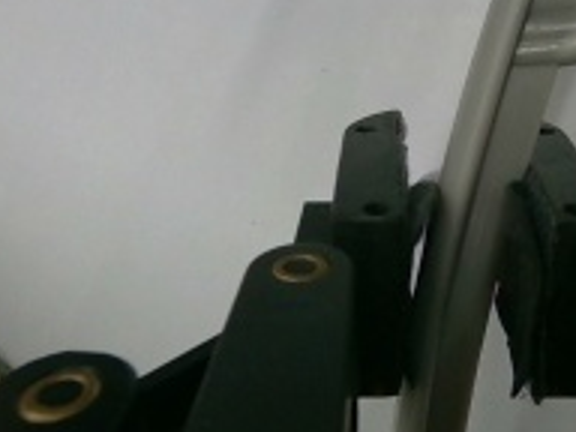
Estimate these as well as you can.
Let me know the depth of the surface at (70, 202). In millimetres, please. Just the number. 247
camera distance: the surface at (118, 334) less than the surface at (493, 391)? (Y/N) N
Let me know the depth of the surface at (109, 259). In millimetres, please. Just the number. 226
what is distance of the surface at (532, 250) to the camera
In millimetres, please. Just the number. 82
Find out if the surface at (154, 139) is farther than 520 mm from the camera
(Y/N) N
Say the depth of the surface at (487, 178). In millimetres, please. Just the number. 87
